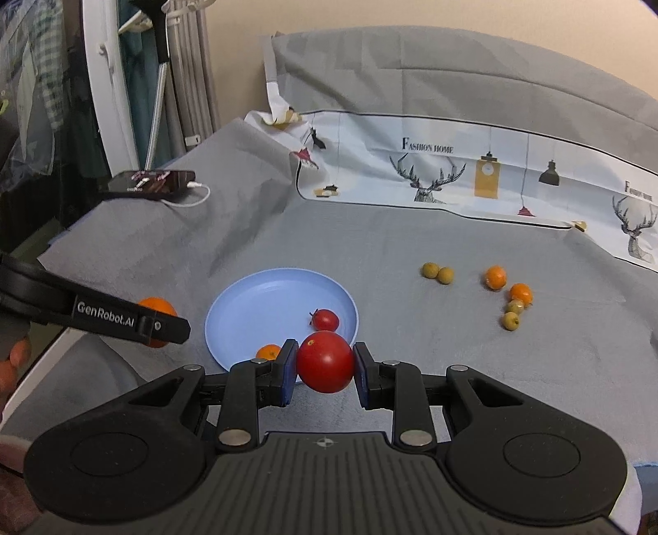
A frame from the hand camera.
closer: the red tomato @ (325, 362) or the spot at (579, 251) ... The red tomato @ (325, 362)
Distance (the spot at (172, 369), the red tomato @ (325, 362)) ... 29 cm
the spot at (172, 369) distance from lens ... 33 cm
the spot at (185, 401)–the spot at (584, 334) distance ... 53 cm
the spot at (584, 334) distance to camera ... 35 cm
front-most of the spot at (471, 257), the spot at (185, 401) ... The spot at (185, 401)
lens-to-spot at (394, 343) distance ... 39 cm
